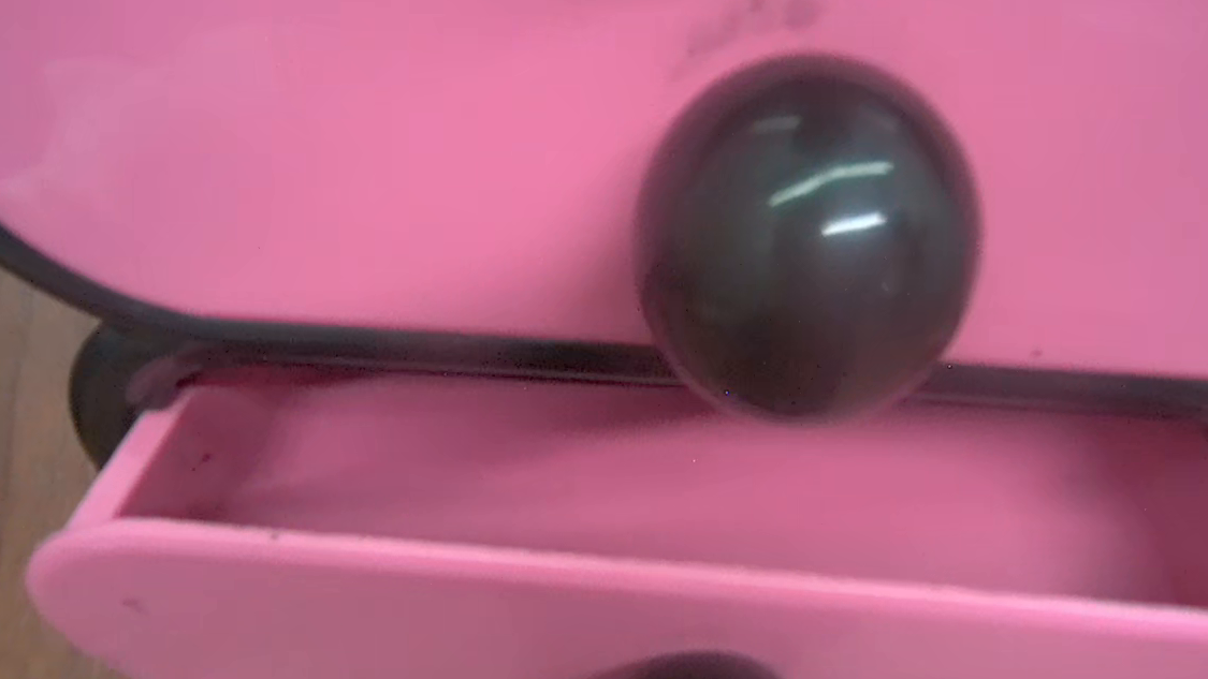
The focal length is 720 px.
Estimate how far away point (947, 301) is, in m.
0.068
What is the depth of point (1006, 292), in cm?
8.4
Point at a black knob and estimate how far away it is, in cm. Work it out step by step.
Pixel: (809, 205)
Endpoints: (637, 239), (978, 239)
Size in pixels = 978 - 637 = 341 px
Real size ≈ 3.2 cm
Depth = focal length · real size / size in pixels = 720 · 3.2 / 341 = 6.8 cm
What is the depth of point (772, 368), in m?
0.066
